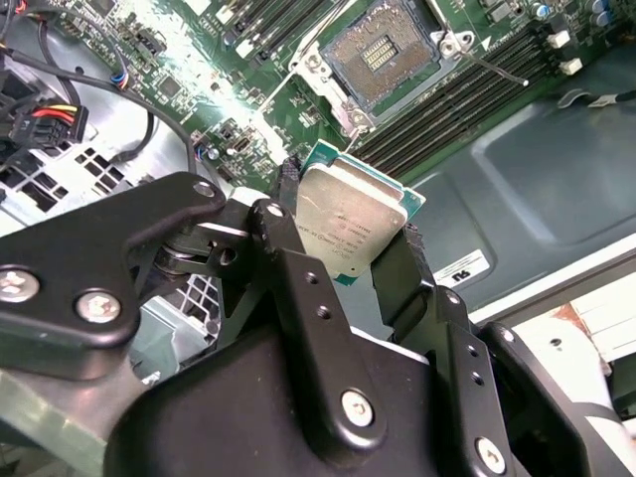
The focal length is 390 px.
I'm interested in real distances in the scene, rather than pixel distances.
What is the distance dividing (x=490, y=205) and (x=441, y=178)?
0.058 m

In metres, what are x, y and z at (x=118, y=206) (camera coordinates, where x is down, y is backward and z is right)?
(-0.007, -0.084, -0.043)

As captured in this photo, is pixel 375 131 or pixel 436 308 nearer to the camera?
pixel 436 308

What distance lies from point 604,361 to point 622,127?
1.211 feet

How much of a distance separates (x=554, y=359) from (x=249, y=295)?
15.29 inches

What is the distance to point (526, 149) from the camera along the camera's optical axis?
248 mm

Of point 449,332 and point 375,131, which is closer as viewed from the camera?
point 449,332

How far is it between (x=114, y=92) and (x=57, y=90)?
0.037 metres

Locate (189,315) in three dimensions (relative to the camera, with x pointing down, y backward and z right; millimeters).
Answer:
(57, -285, -93)

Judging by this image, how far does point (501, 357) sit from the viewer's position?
10.7 cm

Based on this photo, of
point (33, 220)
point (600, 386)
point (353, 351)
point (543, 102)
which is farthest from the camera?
point (600, 386)

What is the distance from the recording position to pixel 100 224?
0.077 m

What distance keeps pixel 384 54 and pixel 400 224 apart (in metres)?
0.152

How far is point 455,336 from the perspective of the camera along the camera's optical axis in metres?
0.098

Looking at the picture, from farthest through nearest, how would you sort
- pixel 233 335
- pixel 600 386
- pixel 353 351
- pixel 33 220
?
1. pixel 600 386
2. pixel 33 220
3. pixel 233 335
4. pixel 353 351

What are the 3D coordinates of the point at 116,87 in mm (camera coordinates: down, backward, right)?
(-97, -254, -131)

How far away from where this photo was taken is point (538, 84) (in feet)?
0.847

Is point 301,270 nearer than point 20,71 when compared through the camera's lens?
Yes

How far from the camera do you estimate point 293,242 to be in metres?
0.102

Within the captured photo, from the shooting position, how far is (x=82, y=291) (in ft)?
0.204

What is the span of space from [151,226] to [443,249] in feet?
0.603

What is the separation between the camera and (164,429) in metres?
0.052

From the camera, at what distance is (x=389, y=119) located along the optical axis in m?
0.274
